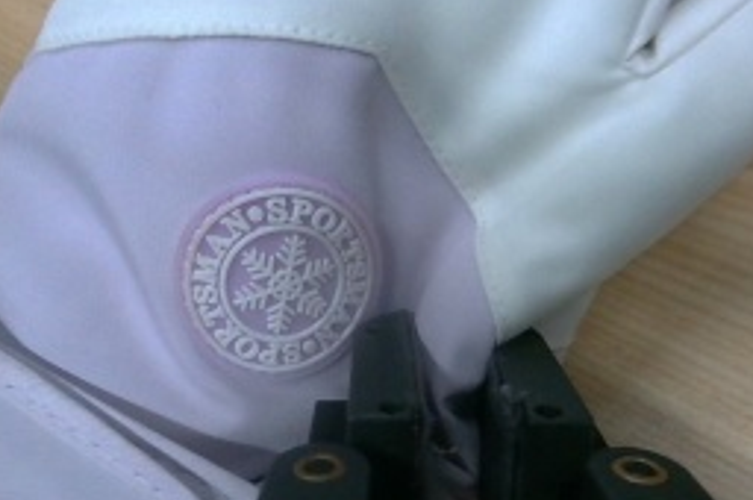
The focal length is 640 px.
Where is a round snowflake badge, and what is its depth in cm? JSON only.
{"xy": [283, 280], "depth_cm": 9.2}
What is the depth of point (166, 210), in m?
0.089
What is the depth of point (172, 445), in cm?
8.9
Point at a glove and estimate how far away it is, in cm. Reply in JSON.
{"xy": [125, 210], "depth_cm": 9.0}
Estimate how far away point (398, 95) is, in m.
0.089
